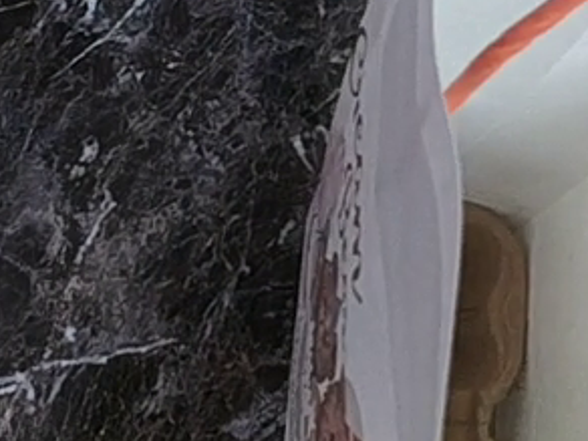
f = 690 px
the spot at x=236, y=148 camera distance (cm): 40.4
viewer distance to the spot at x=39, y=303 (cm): 38.3
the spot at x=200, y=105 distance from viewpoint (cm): 41.4
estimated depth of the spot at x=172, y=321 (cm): 37.6
